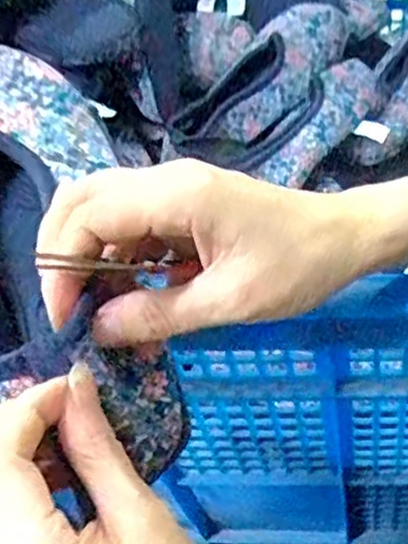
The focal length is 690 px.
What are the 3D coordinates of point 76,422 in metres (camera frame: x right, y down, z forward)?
(-0.046, 0.055, 0.254)

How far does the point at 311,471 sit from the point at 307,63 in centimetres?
46.8

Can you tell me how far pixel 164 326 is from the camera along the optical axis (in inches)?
11.10

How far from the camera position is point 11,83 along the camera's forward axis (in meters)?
0.412

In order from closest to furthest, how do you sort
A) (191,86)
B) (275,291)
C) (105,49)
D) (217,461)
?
1. (275,291)
2. (217,461)
3. (105,49)
4. (191,86)

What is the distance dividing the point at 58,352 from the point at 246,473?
0.301m

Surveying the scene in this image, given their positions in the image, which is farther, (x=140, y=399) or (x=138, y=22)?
(x=138, y=22)

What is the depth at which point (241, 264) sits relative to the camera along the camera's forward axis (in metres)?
0.276

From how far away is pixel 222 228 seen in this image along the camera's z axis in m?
0.276

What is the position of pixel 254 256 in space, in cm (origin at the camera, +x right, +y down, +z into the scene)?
(2.0, -0.5, 27.5)

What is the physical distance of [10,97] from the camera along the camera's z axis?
404 mm

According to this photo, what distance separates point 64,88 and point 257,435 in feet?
0.806

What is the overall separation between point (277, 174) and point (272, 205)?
0.465 meters

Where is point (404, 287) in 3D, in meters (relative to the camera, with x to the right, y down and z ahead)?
(0.099, 0.007, 0.340)

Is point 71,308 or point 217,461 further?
point 217,461

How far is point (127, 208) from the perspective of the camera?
0.276 m

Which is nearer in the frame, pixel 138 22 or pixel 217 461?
pixel 217 461

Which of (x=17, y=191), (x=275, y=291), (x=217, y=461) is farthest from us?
(x=217, y=461)

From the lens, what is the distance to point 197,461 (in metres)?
0.525

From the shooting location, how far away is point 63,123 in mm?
393

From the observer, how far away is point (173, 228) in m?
0.275

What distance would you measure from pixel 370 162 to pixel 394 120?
5.3 cm

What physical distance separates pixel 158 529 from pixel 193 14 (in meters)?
0.796
